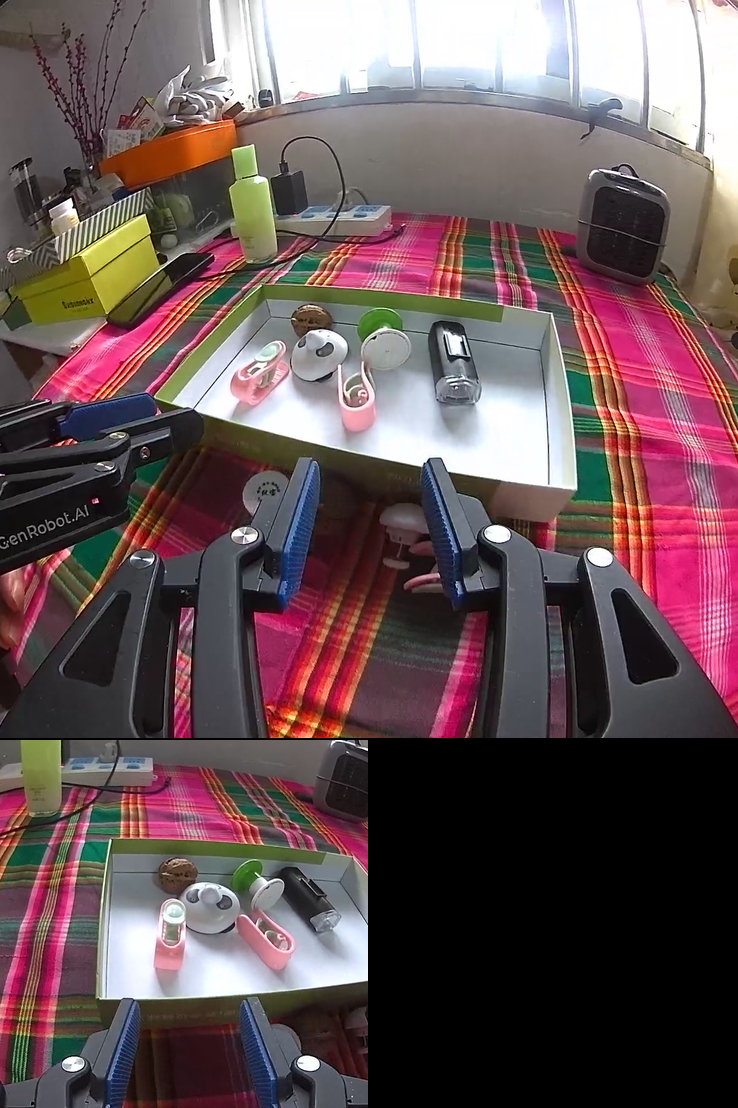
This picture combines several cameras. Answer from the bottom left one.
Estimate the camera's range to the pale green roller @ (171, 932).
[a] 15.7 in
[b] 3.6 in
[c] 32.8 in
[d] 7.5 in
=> [d]
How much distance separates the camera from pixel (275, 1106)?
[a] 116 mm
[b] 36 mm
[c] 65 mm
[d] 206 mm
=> [c]
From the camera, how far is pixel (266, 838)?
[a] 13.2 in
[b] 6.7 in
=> [a]
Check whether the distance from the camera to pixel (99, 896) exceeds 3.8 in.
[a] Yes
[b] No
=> [a]
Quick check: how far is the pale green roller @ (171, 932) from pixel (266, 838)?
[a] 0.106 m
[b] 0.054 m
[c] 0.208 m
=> [c]
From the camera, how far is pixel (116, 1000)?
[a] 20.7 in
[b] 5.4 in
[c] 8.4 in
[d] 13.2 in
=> [b]
